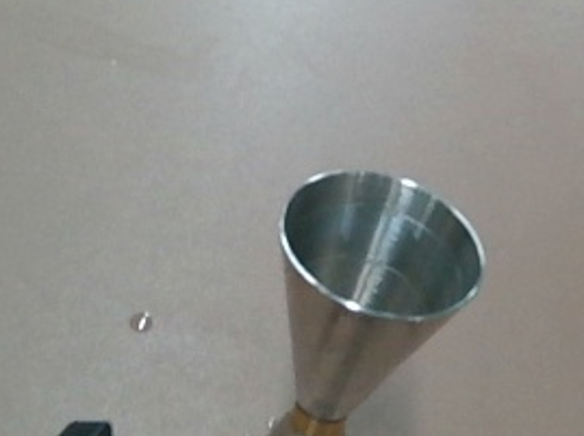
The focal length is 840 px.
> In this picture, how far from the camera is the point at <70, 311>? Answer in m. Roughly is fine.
0.31 m.
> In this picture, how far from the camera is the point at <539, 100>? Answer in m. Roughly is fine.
0.50 m.
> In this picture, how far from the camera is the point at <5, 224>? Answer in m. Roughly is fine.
0.34 m.
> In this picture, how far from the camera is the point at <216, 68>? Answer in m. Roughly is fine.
0.45 m.
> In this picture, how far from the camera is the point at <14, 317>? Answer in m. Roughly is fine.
0.31 m.
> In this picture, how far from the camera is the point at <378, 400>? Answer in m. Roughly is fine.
0.31 m.
